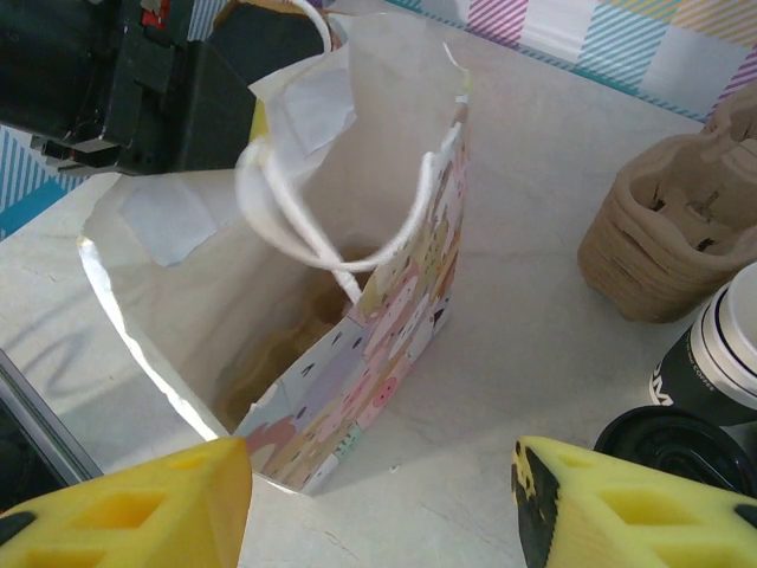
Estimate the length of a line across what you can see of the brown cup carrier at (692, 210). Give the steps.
Real span ~ 10.7 cm
Opposite edges: (647, 151), (738, 269)
Span in pixels = sqrt((738 - 647)**2 + (269 - 151)**2) = 149 px
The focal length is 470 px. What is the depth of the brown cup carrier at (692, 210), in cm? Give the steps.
Depth = focal length * real span / span in pixels = 470 * 10.7 / 149 = 33.8 cm
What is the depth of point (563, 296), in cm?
45.3
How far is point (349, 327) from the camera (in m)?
0.198
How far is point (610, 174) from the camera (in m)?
0.524
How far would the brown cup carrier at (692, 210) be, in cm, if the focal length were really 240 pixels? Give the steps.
Depth = focal length * real span / span in pixels = 240 * 10.7 / 149 = 17.2 cm
